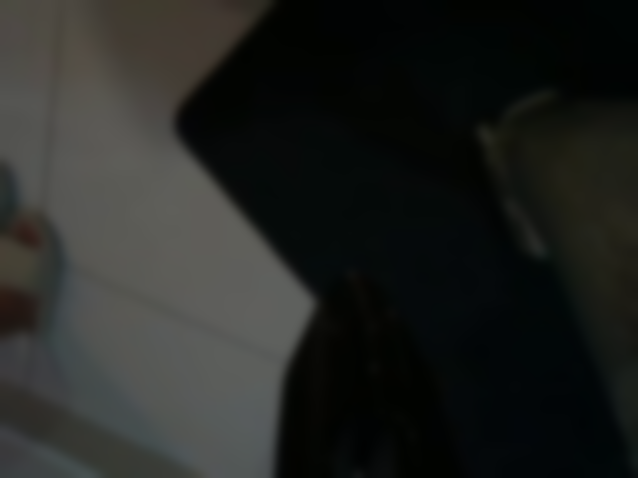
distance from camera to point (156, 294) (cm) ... 75
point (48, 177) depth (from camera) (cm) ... 72
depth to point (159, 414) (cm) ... 83
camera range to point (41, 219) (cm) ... 74
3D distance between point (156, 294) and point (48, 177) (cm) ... 29
